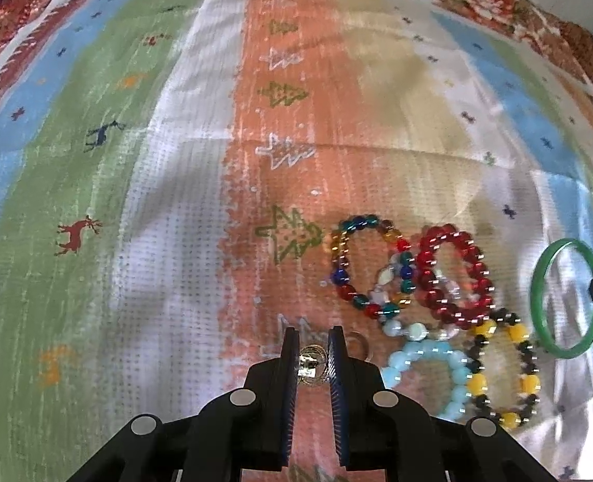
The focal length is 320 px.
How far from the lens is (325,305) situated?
175 mm

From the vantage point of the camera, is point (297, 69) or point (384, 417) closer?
point (384, 417)

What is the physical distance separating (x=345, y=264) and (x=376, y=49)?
278 mm

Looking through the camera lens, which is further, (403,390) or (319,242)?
(319,242)

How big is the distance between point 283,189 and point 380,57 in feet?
0.726

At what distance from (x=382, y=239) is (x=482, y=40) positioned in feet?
1.724

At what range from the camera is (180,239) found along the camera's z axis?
0.178m

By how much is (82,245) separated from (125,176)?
0.055 m

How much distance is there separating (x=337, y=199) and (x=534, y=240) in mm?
181

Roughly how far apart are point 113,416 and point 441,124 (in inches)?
13.23

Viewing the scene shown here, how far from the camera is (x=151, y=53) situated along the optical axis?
0.262 metres

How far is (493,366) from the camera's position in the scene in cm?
17.1

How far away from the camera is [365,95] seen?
267mm

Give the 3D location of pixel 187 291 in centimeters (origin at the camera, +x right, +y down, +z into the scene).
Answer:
(-6.0, 2.7, 16.6)

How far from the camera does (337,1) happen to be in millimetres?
372

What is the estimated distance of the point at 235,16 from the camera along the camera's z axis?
31.2 cm

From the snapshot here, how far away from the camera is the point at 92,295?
154 millimetres

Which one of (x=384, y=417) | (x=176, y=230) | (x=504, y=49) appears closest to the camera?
(x=384, y=417)

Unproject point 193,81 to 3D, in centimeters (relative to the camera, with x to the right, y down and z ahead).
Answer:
(-9.1, -14.1, 24.7)

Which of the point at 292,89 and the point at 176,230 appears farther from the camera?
the point at 292,89

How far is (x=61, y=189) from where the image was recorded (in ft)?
0.591

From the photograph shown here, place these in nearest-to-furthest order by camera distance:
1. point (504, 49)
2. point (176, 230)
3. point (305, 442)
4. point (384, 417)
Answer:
point (384, 417)
point (305, 442)
point (176, 230)
point (504, 49)

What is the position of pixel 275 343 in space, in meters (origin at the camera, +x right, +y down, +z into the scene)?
(-0.011, 0.053, 0.161)
